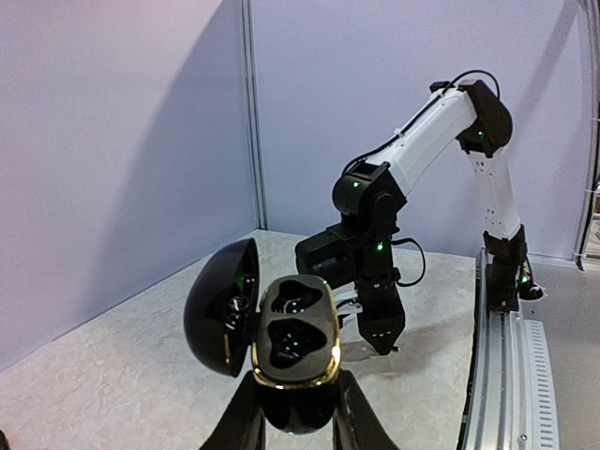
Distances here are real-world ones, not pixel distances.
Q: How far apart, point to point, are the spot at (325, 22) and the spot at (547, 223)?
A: approx. 846 millimetres
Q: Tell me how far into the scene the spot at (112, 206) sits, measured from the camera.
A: approx. 636 millimetres
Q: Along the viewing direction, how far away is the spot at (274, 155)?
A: approx. 1047 millimetres
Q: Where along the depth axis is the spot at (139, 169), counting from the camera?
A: approx. 691 millimetres
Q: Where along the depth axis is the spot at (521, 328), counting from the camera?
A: approx. 457 millimetres
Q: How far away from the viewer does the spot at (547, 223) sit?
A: approx. 672 millimetres
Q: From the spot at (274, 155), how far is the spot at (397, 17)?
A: approx. 583 millimetres
